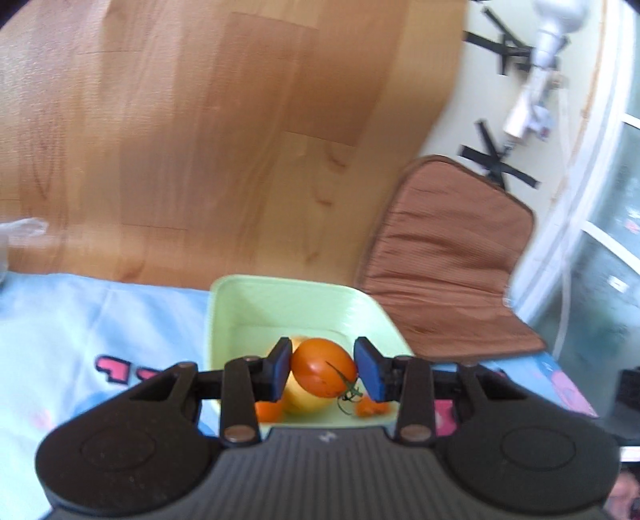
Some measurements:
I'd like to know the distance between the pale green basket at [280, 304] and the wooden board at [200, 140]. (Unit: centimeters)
19.4 cm
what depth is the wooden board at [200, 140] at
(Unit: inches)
10.6 in
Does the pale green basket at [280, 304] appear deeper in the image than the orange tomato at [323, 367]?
Yes
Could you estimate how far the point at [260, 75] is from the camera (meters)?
0.241 m
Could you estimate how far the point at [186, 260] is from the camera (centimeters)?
34.3 cm
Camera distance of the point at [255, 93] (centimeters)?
25.2 cm
